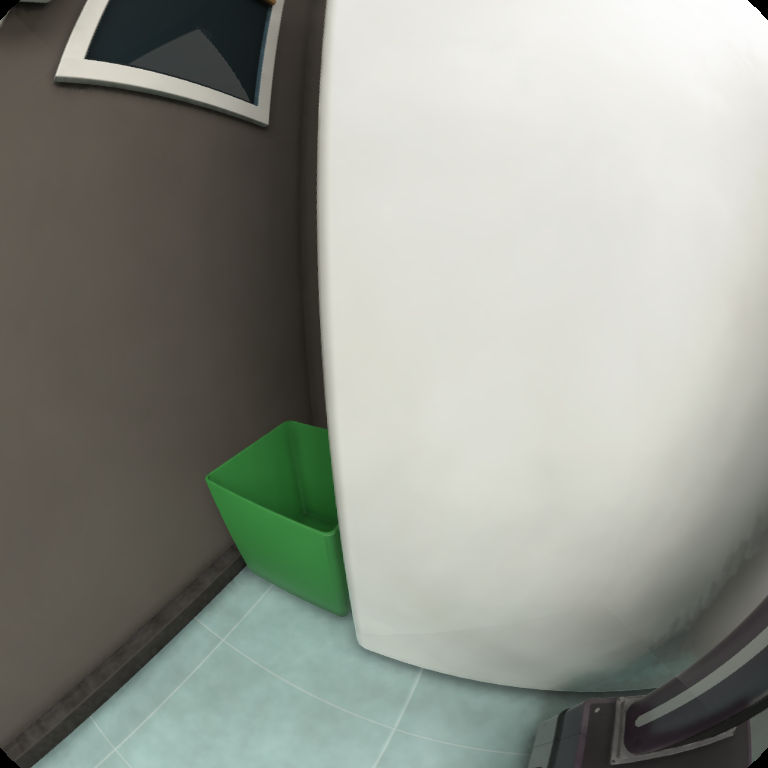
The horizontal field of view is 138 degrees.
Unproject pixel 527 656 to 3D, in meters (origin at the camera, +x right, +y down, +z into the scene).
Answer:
(0.248, 0.471, 0.369)

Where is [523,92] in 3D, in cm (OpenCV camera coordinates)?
(11.2, -23.3, 16.1)

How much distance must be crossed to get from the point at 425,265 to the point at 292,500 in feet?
3.003

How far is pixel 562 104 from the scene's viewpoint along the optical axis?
153 mm

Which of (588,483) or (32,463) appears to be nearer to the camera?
(588,483)

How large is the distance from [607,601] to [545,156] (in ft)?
1.643

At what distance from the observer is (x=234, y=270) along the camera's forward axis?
2.316 ft

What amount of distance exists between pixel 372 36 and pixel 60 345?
628 mm

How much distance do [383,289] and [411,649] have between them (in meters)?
0.646

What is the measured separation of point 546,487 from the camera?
268mm

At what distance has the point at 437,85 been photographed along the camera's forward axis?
7.23 inches

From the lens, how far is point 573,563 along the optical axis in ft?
0.922

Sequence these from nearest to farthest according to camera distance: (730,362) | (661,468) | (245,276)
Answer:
(730,362)
(661,468)
(245,276)

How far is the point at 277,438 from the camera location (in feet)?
2.877

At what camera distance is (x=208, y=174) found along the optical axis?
1.806 feet

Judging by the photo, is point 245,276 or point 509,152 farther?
point 245,276

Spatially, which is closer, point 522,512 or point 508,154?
point 508,154

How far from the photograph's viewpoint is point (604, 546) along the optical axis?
259mm

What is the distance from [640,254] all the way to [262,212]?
2.827 feet

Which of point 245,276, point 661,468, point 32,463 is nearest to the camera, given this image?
point 661,468

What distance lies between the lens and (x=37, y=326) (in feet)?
0.959

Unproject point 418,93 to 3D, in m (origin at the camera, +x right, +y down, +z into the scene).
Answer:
(0.030, -0.249, 0.192)

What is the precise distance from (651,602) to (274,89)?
1.407 metres
